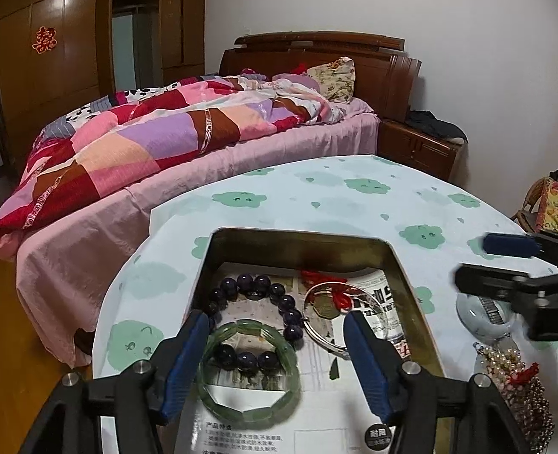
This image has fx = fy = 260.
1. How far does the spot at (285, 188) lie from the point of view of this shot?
Close to 347mm.
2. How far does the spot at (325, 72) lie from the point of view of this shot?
Close to 1573mm.
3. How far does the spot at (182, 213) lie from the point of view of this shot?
Close to 287mm.
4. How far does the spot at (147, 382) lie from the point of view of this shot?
Close to 63mm.
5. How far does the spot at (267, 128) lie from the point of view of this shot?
Close to 1023mm.
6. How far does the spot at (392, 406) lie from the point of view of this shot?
Close to 58mm.
